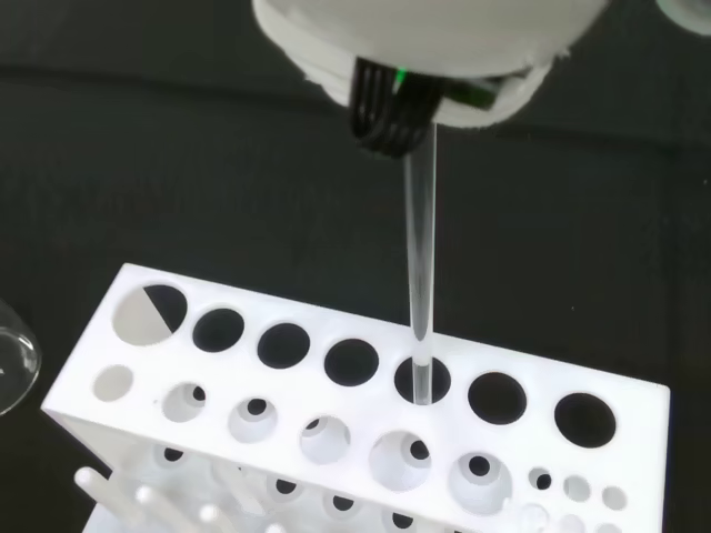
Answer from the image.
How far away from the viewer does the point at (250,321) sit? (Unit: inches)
approx. 11.1 inches

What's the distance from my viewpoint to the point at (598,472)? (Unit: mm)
approx. 238 millimetres

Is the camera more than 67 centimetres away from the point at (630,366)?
no

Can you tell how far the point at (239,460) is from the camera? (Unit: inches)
approx. 9.8 inches

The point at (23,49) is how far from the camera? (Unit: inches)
approx. 20.9 inches

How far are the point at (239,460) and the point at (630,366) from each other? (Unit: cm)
approx. 21.5 centimetres

